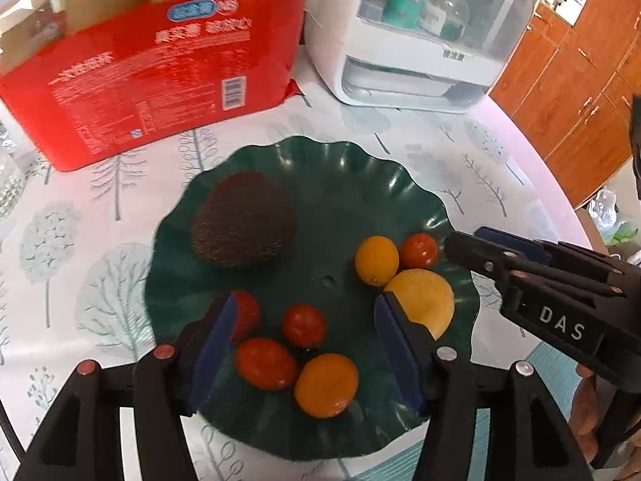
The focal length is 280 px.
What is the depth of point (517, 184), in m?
0.301
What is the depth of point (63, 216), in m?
0.198
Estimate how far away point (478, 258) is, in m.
0.130
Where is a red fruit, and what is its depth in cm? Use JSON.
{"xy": [304, 326], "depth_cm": 16.1}
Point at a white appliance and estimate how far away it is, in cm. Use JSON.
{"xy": [424, 6], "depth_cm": 21.6}
